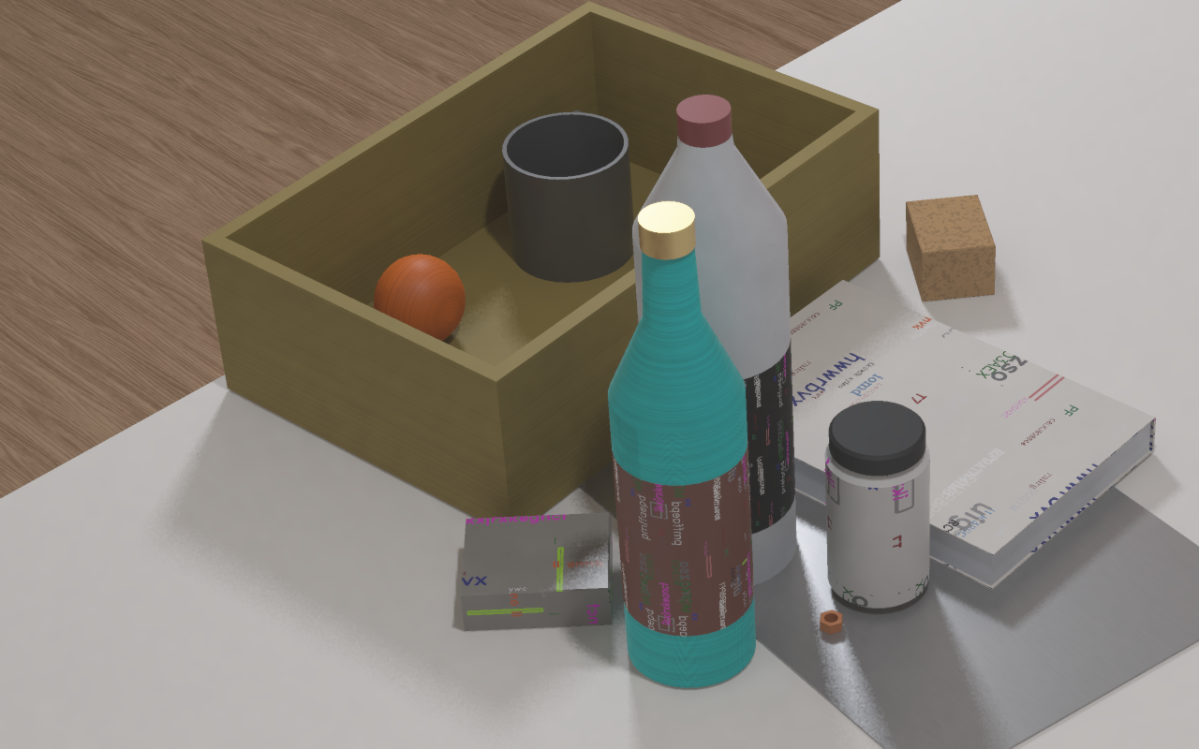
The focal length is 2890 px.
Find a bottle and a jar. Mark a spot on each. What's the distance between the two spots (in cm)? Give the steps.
Bottle: pixel (681, 474), depth ~ 157.7 cm
Jar: pixel (878, 505), depth ~ 166.1 cm
Offset in the image plane ~ 11.7 cm
Depth offset = 166.1 - 157.7 = 8.4 cm
Straight-line distance = sqrt(offset in the image plane**2 + depth offset**2) = sqrt(11.7**2 + 8.4**2) = 14.4 cm
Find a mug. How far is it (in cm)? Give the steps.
Pixel: (569, 197)
Edges: (562, 113), (577, 281)
Apparent span = sqrt((577 - 562)**2 + (281 - 113)**2) = 169 px
Real span ~ 12.2 cm
Distance from the camera = focal length * real span / apparent span = 2890 * 12.2 / 169 = 208.6 cm
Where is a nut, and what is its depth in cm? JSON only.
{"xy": [831, 618], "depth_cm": 170.7}
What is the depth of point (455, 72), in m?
3.532
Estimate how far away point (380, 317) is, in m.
1.781
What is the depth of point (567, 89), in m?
2.085
